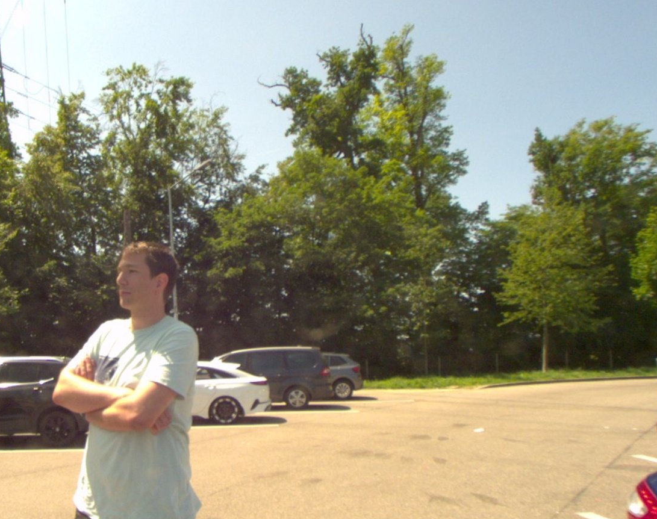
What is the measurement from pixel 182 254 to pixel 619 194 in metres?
33.2

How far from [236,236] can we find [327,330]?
772 centimetres

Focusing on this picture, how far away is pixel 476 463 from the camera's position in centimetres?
836

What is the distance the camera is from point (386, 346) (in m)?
34.1

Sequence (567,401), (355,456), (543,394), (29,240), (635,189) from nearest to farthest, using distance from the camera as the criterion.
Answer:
(355,456), (567,401), (543,394), (29,240), (635,189)

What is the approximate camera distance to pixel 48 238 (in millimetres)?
22764

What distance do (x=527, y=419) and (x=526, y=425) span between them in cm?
123

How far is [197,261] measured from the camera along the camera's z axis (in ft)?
89.7

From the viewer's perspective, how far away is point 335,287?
30540mm

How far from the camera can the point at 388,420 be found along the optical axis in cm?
1346

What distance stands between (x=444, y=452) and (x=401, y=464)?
124 centimetres

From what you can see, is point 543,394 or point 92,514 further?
point 543,394

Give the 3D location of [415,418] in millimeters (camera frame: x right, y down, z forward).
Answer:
(1977, 3807, 13710)

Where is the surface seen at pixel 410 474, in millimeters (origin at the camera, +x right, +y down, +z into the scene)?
(1056, 2853, 7514)

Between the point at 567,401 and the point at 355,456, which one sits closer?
the point at 355,456

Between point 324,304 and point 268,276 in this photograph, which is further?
point 268,276

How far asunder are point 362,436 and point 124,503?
31.4ft

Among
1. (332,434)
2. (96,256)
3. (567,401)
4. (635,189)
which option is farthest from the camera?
(635,189)

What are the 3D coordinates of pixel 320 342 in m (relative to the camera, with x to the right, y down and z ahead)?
(-0.59, 4.53, 31.14)

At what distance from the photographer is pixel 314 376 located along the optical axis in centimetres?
1471

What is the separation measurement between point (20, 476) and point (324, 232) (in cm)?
2759

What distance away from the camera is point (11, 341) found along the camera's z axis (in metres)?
19.4

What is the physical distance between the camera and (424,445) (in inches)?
386
